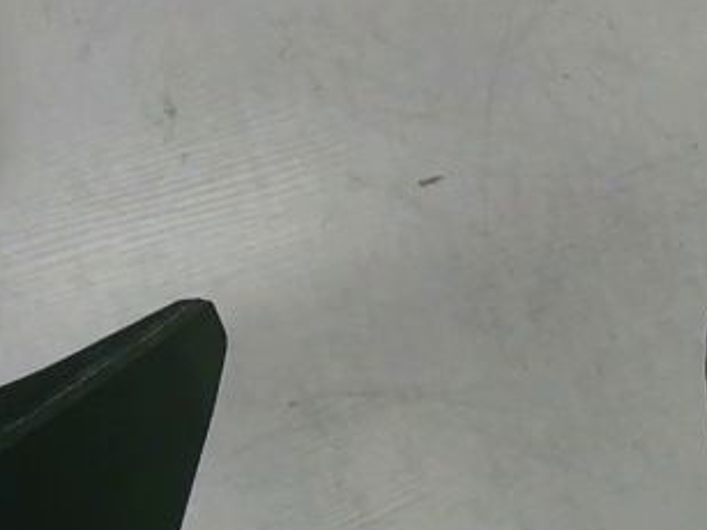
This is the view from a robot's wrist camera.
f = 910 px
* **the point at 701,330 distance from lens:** 46.0 centimeters
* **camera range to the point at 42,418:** 10.2 centimeters
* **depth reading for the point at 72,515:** 10.7 centimeters
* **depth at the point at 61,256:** 41.9 centimeters
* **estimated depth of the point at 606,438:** 45.3 centimeters
